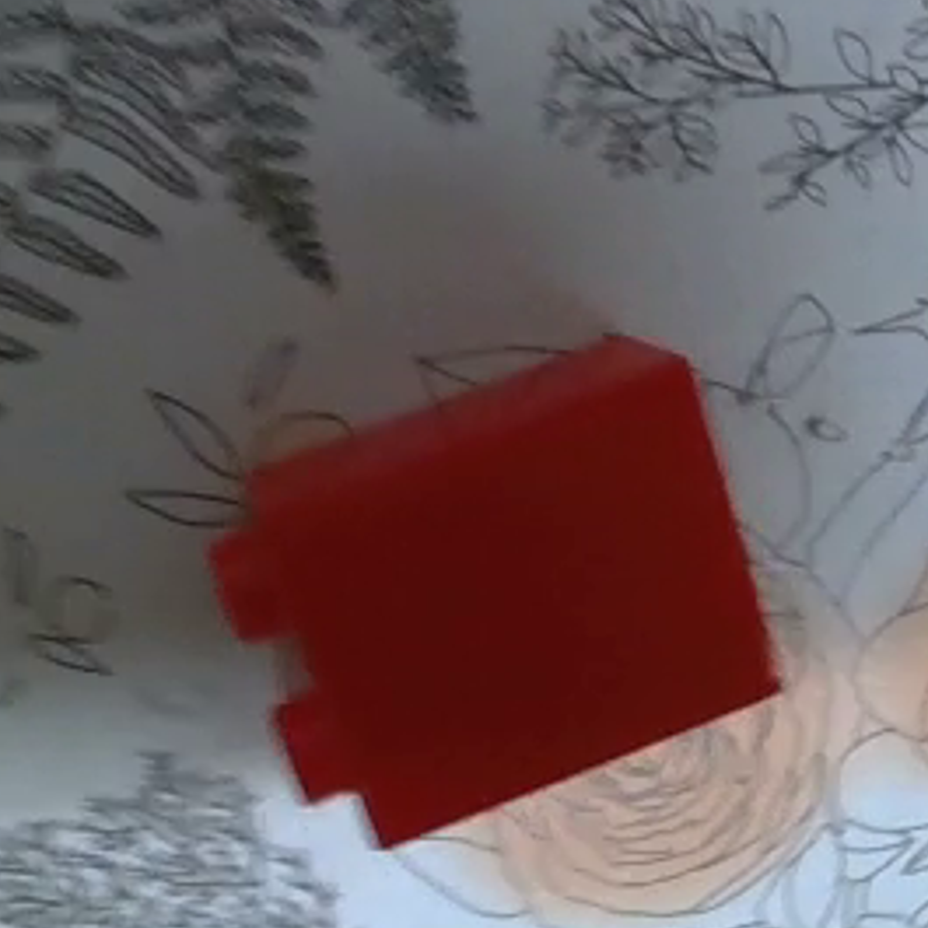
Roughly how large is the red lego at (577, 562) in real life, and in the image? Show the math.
Real span ≈ 3.8 cm
Edge pixels: (303, 666), (729, 505)
Span in pixels = √((729 − 303)² + (666 − 505)²) = 455 px
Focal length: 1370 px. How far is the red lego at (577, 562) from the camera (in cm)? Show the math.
Depth = focal length × real span ÷ span in pixels = 1370 × 3.8 ÷ 455 = 11.4 cm
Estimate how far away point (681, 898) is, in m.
0.135
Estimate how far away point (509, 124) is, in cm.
12.3
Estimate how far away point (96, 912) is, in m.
0.127
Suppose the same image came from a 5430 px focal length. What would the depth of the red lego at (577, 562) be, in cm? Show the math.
Depth = focal length × real span ÷ span in pixels = 5430 × 3.8 ÷ 455 = 45.3 cm
